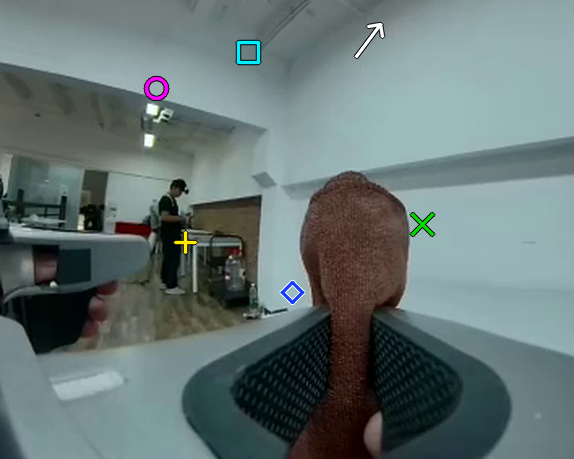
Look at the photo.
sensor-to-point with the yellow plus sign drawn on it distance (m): 4.3
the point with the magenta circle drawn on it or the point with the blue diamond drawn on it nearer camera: point with the magenta circle drawn on it
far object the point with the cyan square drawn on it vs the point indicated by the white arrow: point with the cyan square drawn on it
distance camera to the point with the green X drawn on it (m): 1.3
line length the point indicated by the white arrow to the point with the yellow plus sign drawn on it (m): 4.1
